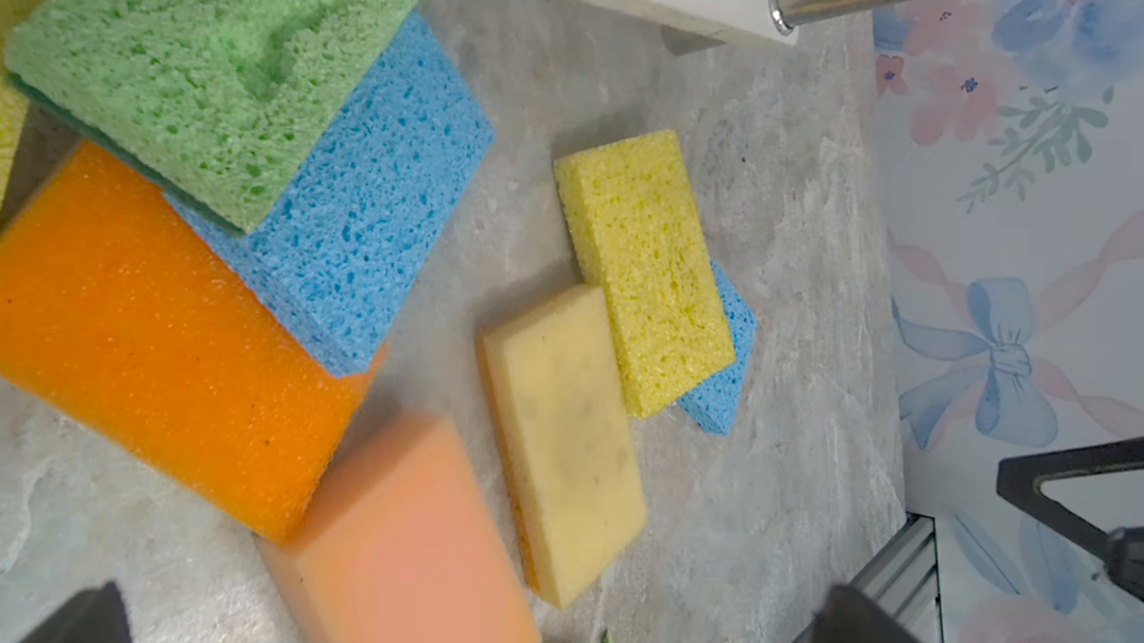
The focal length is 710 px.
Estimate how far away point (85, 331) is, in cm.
18.8
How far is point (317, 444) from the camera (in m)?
0.232
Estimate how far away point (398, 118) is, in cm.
25.7
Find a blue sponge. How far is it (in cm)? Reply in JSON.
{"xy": [331, 259], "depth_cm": 22.0}
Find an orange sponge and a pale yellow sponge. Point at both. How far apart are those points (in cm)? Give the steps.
Orange sponge: pixel (97, 308), depth ≈ 19.0 cm
Pale yellow sponge: pixel (623, 187), depth ≈ 35.2 cm
Offset in the image plane ≈ 17.8 cm
Depth offset = 35.2 - 19.0 = 16.2 cm
Distance = sqrt(offset in the image plane^2 + depth offset^2) = sqrt(17.8^2 + 16.2^2) = 24.1 cm
